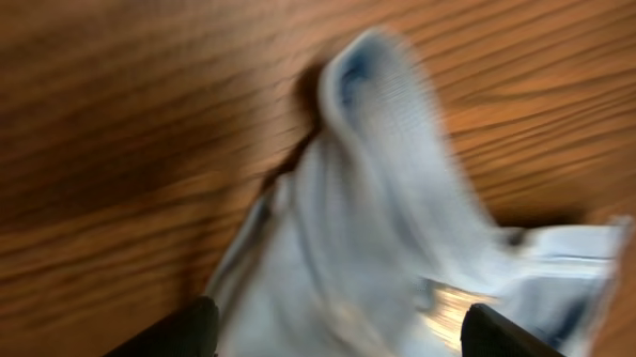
### Tell me the distance between the camera and the garment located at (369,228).
The distance from the camera to the garment is 5.9in.

### By how much, and which way, is the garment off to the side of the gripper?
The horizontal offset in the image from the tool tip to the garment is 0.5in right.

